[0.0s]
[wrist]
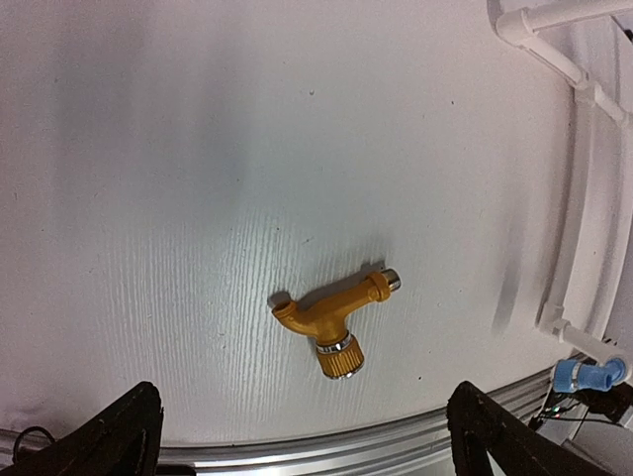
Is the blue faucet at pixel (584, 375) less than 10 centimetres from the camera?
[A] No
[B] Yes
[A]
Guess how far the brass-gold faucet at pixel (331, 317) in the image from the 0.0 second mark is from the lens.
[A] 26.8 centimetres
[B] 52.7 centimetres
[A]
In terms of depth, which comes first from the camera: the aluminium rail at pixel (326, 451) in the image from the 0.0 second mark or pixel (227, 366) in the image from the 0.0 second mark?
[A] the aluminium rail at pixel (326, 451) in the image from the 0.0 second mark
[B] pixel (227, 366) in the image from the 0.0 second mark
[B]
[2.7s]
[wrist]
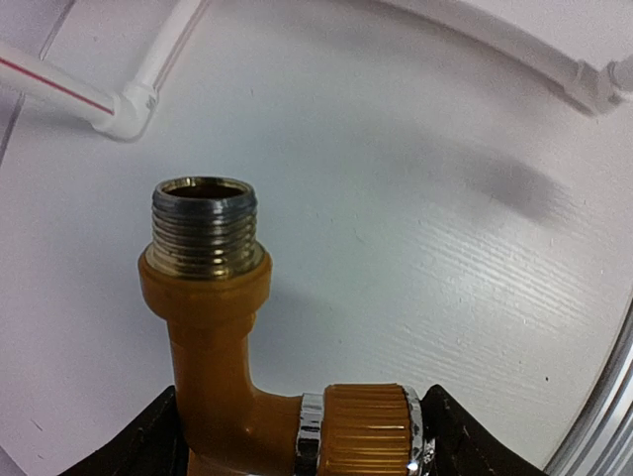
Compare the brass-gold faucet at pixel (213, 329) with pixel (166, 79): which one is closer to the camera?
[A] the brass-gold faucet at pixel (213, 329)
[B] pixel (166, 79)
[A]
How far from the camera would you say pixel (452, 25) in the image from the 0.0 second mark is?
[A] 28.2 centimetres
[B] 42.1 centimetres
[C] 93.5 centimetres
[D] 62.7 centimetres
[A]
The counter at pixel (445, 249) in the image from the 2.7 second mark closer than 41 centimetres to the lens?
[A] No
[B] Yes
[B]
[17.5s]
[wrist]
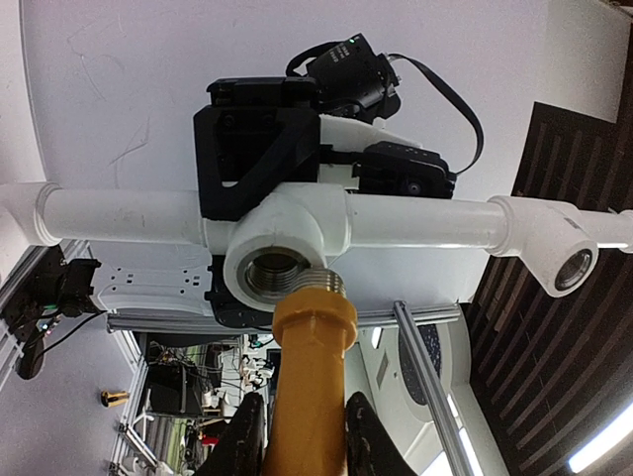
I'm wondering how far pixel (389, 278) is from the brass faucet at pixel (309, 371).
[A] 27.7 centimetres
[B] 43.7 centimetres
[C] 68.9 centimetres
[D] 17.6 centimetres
[C]
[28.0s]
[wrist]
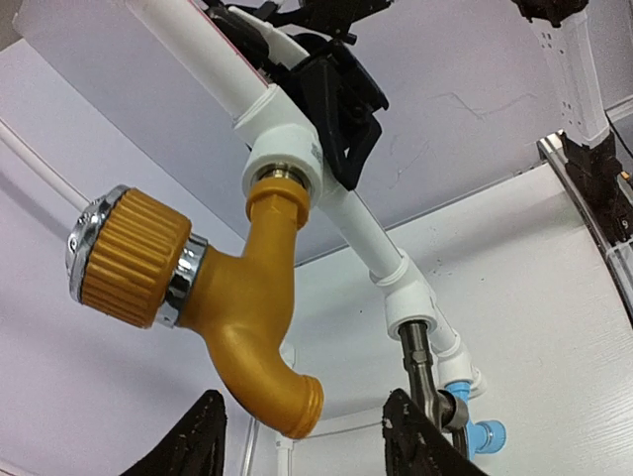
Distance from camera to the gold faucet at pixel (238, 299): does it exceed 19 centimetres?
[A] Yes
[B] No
[B]
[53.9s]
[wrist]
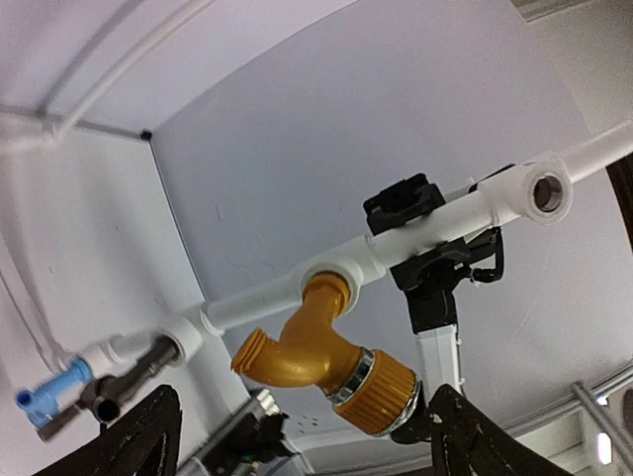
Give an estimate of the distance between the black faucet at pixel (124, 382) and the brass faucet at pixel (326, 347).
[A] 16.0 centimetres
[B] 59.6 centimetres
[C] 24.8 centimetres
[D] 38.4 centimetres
[A]
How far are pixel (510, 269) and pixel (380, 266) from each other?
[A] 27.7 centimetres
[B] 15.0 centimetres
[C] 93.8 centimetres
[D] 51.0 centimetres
[D]
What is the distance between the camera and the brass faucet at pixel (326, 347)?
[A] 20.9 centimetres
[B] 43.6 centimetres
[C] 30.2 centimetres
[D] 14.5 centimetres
[D]
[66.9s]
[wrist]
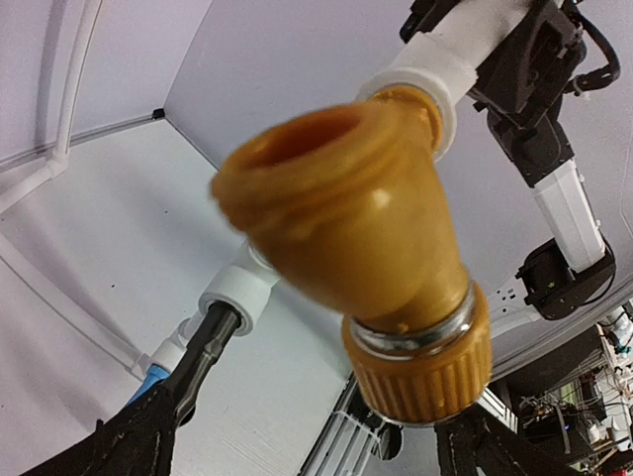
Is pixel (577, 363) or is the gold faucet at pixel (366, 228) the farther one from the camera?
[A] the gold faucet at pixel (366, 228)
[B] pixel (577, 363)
[B]
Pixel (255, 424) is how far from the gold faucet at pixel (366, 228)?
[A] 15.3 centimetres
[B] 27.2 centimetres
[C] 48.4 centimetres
[C]
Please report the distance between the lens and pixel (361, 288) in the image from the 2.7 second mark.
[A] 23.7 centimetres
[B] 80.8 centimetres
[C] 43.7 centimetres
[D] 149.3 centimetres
[A]
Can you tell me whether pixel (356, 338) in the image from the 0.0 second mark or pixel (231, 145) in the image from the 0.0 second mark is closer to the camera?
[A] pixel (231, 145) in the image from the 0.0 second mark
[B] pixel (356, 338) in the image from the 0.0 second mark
[A]
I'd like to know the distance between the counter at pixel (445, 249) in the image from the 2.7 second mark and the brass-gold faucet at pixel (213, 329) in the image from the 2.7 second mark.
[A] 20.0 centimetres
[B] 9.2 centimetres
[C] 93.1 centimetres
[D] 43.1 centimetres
[A]
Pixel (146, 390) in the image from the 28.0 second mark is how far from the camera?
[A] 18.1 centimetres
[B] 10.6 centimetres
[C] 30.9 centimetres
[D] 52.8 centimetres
[D]
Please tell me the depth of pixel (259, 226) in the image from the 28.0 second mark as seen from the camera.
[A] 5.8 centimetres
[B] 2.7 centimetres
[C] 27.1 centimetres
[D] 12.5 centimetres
[D]
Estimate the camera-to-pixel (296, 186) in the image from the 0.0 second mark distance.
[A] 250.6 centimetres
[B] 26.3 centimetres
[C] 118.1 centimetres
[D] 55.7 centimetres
[B]
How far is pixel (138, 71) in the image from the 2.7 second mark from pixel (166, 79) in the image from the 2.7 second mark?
2.9 centimetres.
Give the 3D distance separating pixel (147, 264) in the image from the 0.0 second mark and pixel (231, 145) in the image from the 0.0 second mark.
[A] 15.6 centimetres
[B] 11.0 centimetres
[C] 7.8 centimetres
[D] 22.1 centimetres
[B]
